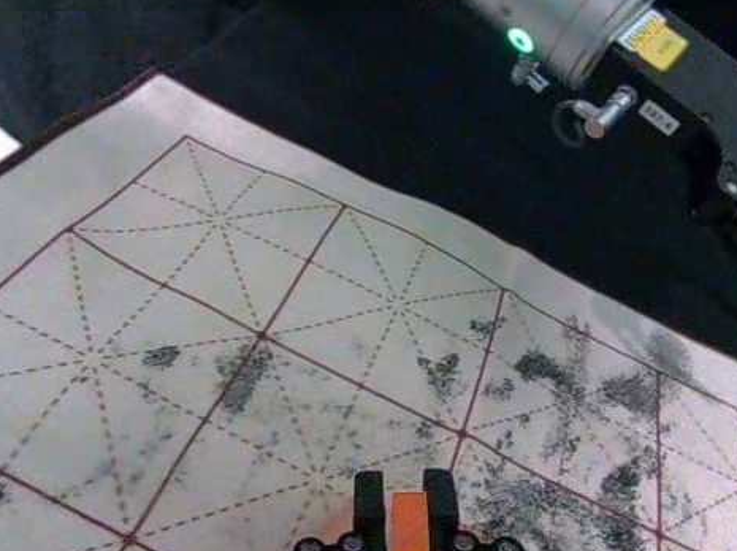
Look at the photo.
1. distance from camera to the block seen at (409, 523) (cm)? Tell me briefly.
Roughly 14.9 cm from the viewpoint.
2. Which is at less depth: point (675, 404) or point (210, 442)? Tell me briefly.
Point (210, 442).
3. Tell me which of point (246, 163) and point (572, 483) is more distant from the lens. Tell me briefly.
I'd go with point (246, 163).
4. Where along the depth axis is point (641, 181), counting from the camera (cm)? Tell me briefly.
It's 47.5 cm away.
